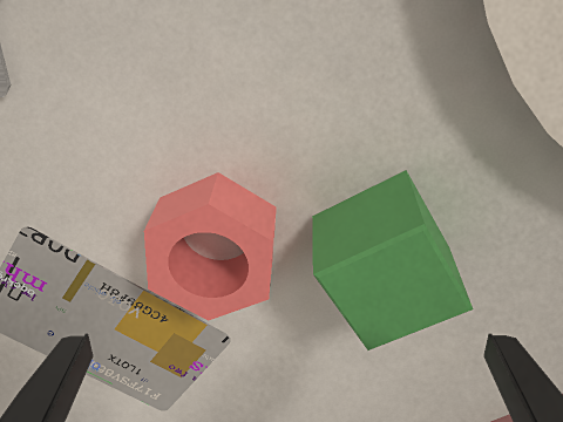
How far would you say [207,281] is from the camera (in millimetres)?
181

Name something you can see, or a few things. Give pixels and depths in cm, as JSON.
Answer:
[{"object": "cube", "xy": [386, 263], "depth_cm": 14.9}, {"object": "nut", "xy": [202, 273], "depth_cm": 18.4}, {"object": "card", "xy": [103, 307], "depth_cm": 20.5}]

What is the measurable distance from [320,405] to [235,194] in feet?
0.35

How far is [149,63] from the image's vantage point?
15.7 centimetres

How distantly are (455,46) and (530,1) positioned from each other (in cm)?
2.5

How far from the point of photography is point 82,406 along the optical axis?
23.5cm

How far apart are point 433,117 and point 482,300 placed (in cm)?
7.4

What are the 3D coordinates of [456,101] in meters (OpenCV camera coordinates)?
(0.051, -0.032, 0.159)

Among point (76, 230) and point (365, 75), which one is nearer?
point (365, 75)

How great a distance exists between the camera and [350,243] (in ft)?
0.51

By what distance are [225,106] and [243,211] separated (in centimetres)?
3.2

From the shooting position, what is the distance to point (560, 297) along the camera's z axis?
19.4cm

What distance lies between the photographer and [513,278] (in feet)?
0.63

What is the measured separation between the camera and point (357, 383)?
22.1 cm

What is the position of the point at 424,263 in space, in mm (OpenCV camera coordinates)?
(38, 14, 148)

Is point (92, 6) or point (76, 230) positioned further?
point (76, 230)

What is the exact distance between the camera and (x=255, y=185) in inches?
6.94
